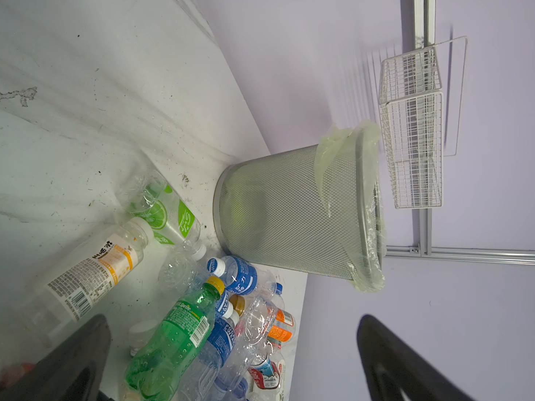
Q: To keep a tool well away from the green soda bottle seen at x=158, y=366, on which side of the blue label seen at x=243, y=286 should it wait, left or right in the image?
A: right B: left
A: A
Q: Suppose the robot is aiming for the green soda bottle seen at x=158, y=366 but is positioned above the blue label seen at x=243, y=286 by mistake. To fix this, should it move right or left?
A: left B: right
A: A
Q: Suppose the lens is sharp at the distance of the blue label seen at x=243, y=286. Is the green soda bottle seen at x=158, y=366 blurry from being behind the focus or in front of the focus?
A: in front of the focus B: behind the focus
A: A
